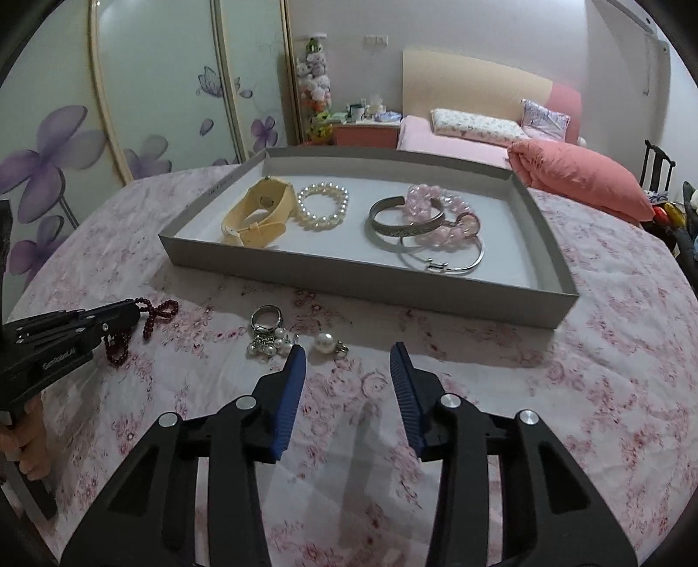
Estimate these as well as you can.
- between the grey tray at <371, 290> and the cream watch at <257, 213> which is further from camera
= cream watch
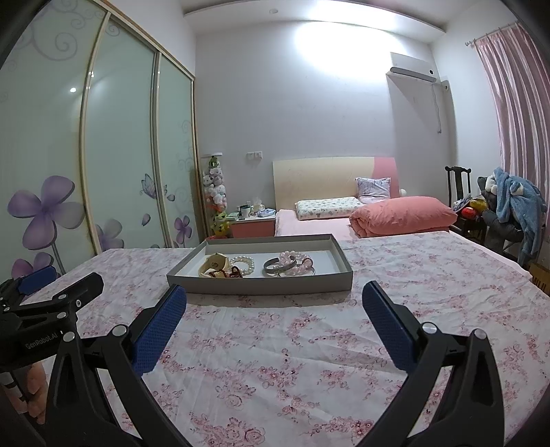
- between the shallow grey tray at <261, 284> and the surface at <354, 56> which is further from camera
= surface at <354, 56>
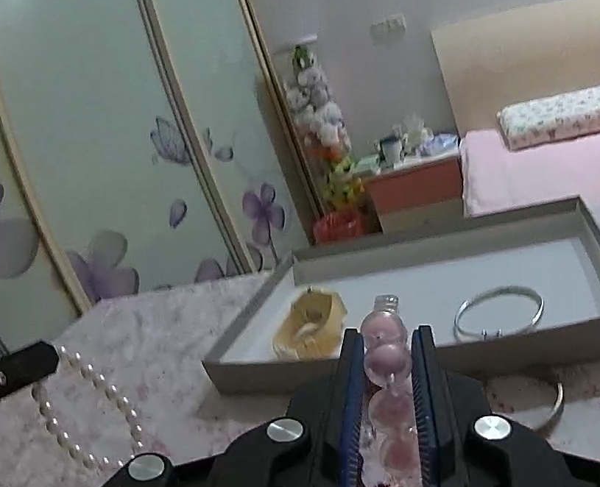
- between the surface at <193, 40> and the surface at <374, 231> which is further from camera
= surface at <374, 231>
